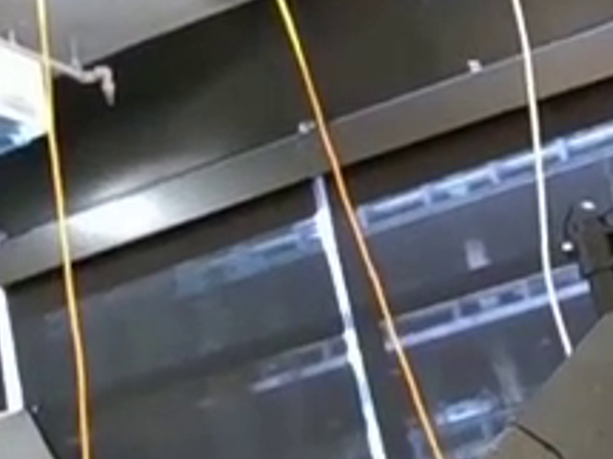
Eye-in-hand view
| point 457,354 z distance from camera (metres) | 3.270 |
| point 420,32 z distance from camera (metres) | 3.463 |
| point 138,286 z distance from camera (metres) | 3.801 |
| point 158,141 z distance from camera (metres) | 3.852 |
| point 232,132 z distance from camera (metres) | 3.723 |
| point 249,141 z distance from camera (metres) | 3.689 |
